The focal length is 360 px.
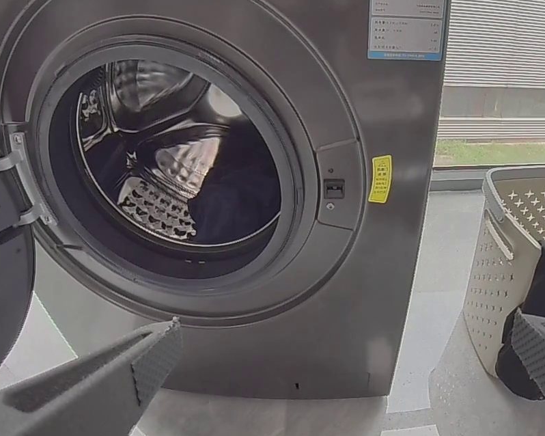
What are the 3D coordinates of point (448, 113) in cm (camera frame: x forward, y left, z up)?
(105.3, -58.5, 33.9)

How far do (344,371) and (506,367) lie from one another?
0.830 feet

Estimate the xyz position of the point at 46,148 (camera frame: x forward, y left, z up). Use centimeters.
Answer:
(38.3, 26.6, 7.0)

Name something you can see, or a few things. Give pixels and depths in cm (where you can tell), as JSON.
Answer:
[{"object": "washing machine", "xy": [286, 34], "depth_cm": 27.1}, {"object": "drum", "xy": [163, 171]}, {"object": "cream laundry basket", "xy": [519, 238], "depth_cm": 44.0}]

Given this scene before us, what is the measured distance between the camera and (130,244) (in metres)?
0.506

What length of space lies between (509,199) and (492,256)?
141 mm

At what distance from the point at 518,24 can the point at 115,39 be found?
1154 millimetres

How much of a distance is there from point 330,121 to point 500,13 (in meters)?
0.979

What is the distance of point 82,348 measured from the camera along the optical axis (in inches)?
25.14

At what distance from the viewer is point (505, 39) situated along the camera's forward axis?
2.860 feet

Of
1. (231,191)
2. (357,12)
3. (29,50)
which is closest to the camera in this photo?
(357,12)

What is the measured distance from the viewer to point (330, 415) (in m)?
0.613

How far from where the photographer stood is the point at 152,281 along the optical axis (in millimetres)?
485

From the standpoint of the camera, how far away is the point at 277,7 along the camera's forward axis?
0.257 metres

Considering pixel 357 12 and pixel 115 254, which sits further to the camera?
pixel 115 254

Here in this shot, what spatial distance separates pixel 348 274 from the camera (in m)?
0.422

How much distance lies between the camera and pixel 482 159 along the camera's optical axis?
1.137m
